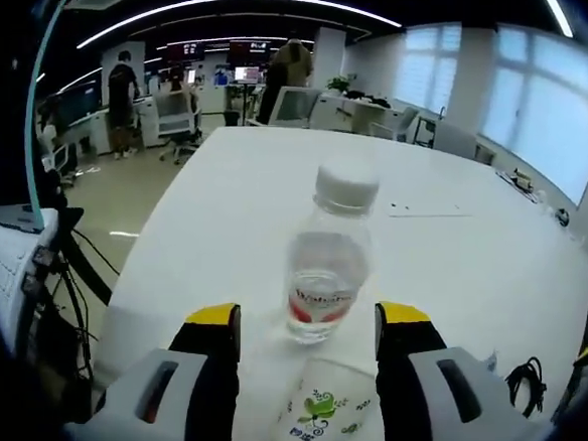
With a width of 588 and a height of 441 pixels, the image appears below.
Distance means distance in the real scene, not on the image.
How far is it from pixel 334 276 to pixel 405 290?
0.191 meters

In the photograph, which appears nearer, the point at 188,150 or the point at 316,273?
the point at 316,273

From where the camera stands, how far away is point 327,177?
0.096 meters

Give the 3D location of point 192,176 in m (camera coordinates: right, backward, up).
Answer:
(-0.230, -0.436, 0.096)

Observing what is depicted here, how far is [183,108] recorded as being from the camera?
6.069 ft

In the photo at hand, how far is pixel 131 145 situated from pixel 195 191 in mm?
3424

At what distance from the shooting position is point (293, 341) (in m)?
0.191

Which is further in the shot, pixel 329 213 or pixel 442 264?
pixel 442 264

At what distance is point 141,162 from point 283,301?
2971mm

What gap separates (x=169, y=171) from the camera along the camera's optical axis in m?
2.053

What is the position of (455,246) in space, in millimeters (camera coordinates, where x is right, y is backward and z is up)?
(309, -322, -53)

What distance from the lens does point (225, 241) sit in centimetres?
29.5

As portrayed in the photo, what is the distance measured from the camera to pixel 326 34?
13.106 ft

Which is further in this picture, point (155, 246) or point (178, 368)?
point (155, 246)

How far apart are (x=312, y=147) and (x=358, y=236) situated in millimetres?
589

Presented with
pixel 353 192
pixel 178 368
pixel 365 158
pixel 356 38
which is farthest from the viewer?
pixel 356 38

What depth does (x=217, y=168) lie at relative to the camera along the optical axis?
475 millimetres

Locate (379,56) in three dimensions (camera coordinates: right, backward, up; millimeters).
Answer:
(1937, -3618, 3855)

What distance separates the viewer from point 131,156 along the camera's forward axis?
2384mm

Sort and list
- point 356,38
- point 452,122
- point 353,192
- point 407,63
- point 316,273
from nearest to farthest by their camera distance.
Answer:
1. point 353,192
2. point 316,273
3. point 452,122
4. point 407,63
5. point 356,38

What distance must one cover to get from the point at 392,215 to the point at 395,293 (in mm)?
186

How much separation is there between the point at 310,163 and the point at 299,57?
2153 millimetres

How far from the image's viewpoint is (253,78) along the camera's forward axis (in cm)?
263.4
